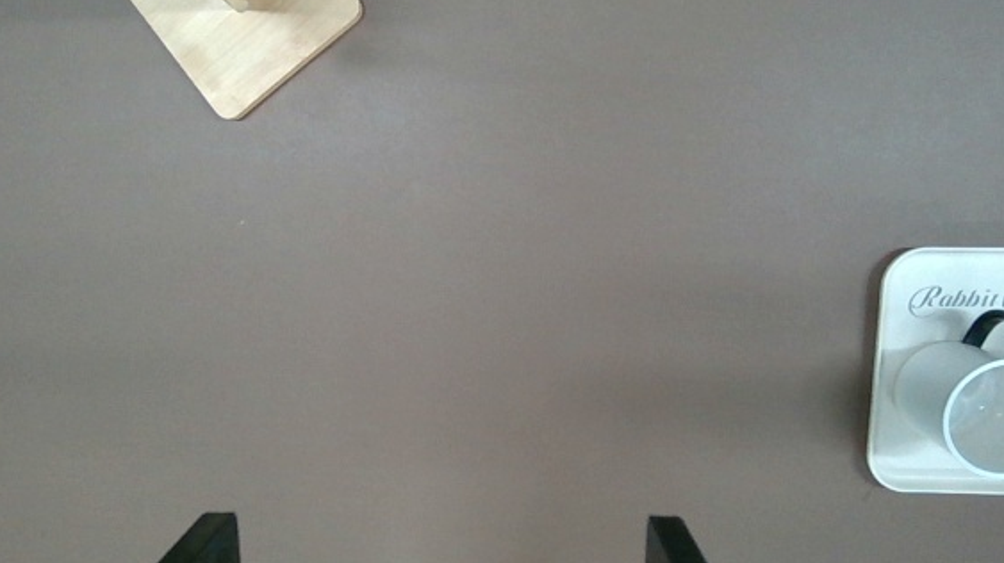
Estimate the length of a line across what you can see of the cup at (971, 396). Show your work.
Real size: about 12.6 cm
Endpoints: (971, 323), (971, 471)
Size in the image = 471 - 323 = 148 px
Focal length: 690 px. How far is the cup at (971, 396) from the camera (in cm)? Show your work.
Distance from the camera = focal length * real size / size in the image = 690 * 12.6 / 148 = 58.7 cm
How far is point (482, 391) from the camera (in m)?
0.64
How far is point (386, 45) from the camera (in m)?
0.60
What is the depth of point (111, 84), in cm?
62.6
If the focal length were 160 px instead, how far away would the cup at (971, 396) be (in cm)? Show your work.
Distance from the camera = focal length * real size / size in the image = 160 * 12.6 / 148 = 13.6 cm
